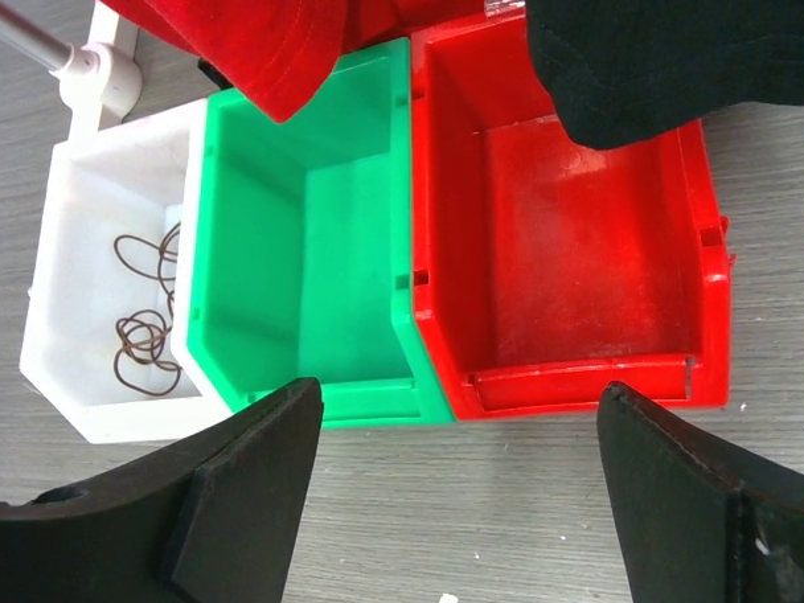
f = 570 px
To line up with the gripper, the green bin seen at (311,251) must be moved to the right in this image.
In the photo, the white bin seen at (77,284) appears, relative to the green bin seen at (311,251), more to the left.
